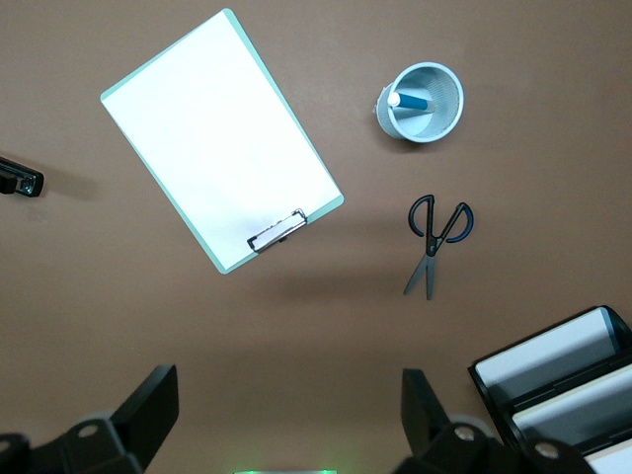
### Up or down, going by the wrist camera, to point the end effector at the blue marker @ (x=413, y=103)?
Up.

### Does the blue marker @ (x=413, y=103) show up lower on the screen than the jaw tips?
No.

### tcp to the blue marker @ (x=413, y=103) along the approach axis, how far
About 0.325m.

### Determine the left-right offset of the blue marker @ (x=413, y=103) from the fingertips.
Right: 0.130m.

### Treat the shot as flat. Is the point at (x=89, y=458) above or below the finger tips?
Below.

